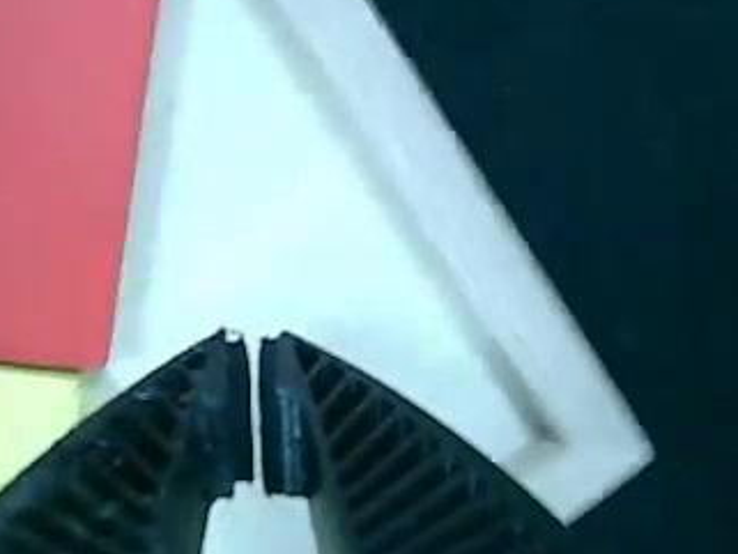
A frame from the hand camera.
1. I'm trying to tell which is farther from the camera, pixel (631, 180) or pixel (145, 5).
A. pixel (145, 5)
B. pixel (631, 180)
B. pixel (631, 180)
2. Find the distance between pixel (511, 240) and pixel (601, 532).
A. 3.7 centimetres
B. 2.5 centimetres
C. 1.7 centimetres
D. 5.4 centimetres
D. 5.4 centimetres
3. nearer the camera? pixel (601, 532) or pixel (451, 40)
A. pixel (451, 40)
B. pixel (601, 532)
A. pixel (451, 40)
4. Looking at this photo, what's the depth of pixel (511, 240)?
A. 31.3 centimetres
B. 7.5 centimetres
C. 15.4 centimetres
C. 15.4 centimetres
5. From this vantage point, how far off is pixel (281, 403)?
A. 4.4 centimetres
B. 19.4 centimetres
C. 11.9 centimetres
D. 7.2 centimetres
C. 11.9 centimetres
